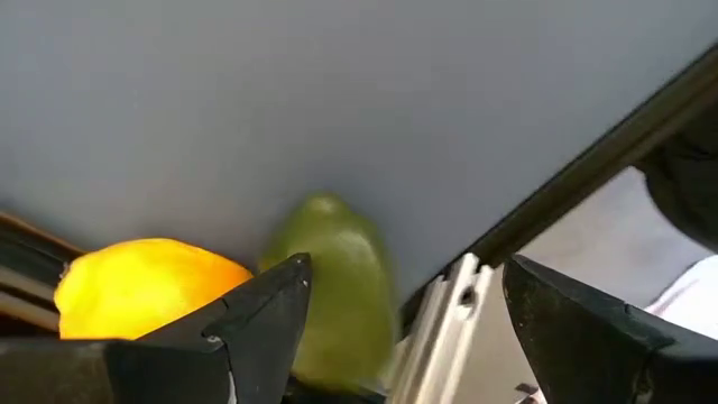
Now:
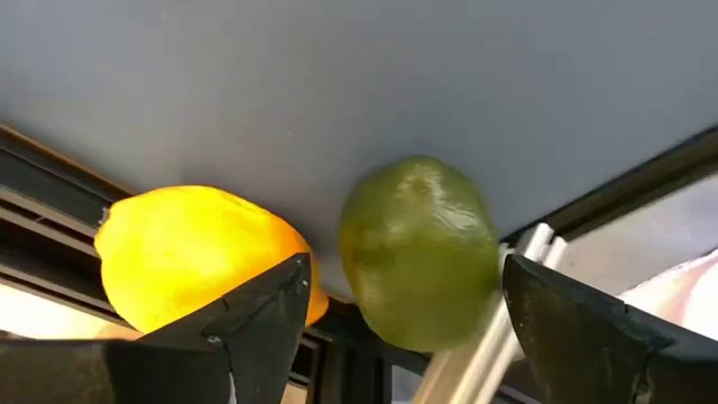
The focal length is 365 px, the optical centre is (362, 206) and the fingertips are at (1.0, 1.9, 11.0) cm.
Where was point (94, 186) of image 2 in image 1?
[53, 251]
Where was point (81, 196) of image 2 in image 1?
[40, 261]
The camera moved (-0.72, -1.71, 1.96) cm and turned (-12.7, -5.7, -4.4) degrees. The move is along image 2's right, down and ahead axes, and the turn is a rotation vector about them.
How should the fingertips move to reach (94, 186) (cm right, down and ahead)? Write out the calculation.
In image 1: (53, 251)
Lens distortion: small
Without the rotation = (53, 251) rotated by (12.7, 5.7, 4.4) degrees = (110, 149)
Disparity in y = 149 - 186 = -37 px
Pixels from centre = 149 - 206 = -57 px
Depth = (focal length * move down - pixels from centre * move ahead) / disparity = (365 * (-1.71) - (-57) * 1.96) / (-37) = (-624.15 - (-111.72)) / (-37) = -512.43 / (-37) = 13.8 cm
Right of the camera: about -10.3 cm
Down from the camera: about -0.7 cm
From the fingertips = (right, down, depth) - fingertips = (-10.3, -0.7, 13.8) - (1.0, 1.9, 11.0) = (-11.3, -2.6, 2.8) cm
Between the fingers? no
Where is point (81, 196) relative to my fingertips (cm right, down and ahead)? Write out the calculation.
In image 1: (40, 261)
Lens distortion: small
Without the rotation = (40, 261) rotated by (12.7, 5.7, 4.4) degrees = (100, 157)
Disparity in y = 157 - 196 = -39 px
Pixels from centre = 157 - 206 = -49 px
Depth = (focal length * move down - pixels from centre * move ahead) / disparity = (365 * (-1.71) - (-49) * 1.96) / (-39) = (-624.15 - (-96.04)) / (-39) = -528.11 / (-39) = 13.5 cm
Right of the camera = (x - centre x) * depth / focal length = (81 - 362) * 13.5 / 365 = -10.4 cm
Down from the camera = (y - centre y) * depth / focal length = (196 - 206) * 13.5 / 365 = -0.4 cm
From the fingertips = (right, down, depth) - fingertips = (-10.4, -0.4, 13.5) - (1.0, 1.9, 11.0) = (-11.4, -2.3, 2.5) cm
Between the fingers? no
